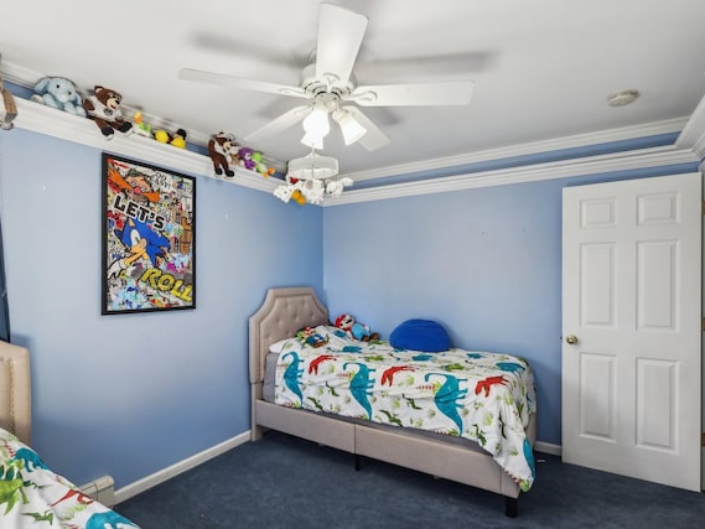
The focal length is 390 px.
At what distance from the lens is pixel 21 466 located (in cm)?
138

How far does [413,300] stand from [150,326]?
7.26 feet

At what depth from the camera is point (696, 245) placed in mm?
2539

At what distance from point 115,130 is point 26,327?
1197 millimetres

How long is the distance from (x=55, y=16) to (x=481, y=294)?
319 centimetres

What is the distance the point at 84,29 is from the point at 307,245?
259cm

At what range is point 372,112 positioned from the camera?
2.49 metres

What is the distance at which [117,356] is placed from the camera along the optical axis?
2.36m

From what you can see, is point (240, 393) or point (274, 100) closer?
point (274, 100)

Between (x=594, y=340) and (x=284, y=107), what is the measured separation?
2.66 m

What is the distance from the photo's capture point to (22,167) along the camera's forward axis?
196 centimetres

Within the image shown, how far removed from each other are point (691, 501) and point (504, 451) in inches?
50.7

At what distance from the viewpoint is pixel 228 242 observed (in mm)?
3105

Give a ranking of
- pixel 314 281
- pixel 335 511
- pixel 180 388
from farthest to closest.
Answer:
pixel 314 281 > pixel 180 388 > pixel 335 511

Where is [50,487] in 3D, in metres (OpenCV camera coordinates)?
(-1.08, 0.80, 1.35)

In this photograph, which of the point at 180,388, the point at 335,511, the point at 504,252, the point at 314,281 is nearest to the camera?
the point at 335,511

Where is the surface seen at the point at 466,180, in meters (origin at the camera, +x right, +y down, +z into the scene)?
(0.98, -0.72, 3.36)

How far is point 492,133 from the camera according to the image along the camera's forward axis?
2.87 metres

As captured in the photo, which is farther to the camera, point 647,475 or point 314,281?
point 314,281

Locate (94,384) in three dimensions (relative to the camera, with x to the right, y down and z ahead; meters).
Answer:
(-1.52, 0.71, 2.24)

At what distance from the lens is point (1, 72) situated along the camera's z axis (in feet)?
6.18

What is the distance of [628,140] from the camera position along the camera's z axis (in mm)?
2843

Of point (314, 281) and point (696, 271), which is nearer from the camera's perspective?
point (696, 271)
